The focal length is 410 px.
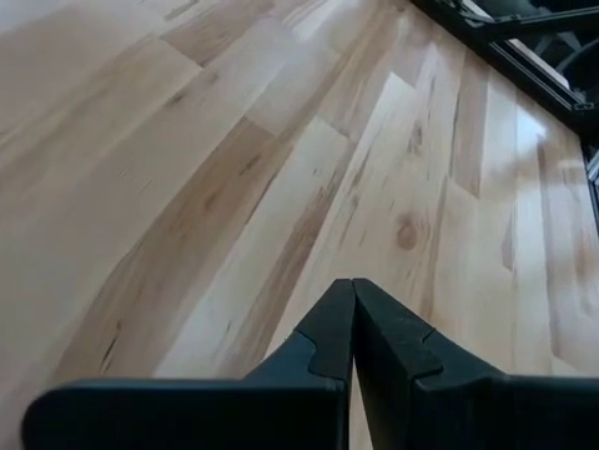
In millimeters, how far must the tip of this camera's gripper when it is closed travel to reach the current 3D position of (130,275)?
141

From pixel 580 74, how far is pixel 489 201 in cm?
46.4

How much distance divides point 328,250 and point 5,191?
180 millimetres

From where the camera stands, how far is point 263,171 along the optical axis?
28.1 centimetres

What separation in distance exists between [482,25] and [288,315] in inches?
21.25

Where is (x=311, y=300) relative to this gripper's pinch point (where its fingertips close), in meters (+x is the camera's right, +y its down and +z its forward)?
(-0.008, 0.026, 0.138)

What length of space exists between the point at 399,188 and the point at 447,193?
0.193 ft

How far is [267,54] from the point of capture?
351 millimetres

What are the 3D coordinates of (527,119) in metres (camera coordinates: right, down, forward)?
(0.315, -0.146, 0.542)

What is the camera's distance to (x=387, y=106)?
394 millimetres

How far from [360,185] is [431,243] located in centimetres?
7.4

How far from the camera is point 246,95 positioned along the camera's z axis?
1.025 feet

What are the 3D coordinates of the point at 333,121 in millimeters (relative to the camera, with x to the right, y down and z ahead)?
(30, -88, 344)

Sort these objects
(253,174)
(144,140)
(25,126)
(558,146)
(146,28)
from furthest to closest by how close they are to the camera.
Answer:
(558,146) → (146,28) → (253,174) → (144,140) → (25,126)

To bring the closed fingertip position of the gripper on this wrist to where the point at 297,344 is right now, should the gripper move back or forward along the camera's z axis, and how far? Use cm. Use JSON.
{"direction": "back", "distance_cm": 4.1}

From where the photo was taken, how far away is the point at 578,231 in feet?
1.462

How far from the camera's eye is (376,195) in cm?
32.1

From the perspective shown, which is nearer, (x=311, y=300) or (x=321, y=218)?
(x=311, y=300)

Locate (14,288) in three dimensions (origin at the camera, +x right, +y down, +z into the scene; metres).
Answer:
(-0.126, 0.028, 0.183)

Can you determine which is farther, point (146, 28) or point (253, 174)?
point (146, 28)

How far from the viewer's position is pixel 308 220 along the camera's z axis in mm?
277

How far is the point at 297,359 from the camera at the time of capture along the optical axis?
63mm

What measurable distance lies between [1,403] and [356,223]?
0.220m

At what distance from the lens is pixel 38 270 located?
0.624 ft

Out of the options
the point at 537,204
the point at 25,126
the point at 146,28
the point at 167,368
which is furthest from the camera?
the point at 537,204

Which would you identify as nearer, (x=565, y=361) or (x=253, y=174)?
(x=253, y=174)

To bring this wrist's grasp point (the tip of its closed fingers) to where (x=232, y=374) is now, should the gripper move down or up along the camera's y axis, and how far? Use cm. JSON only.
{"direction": "down", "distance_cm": 5.5}
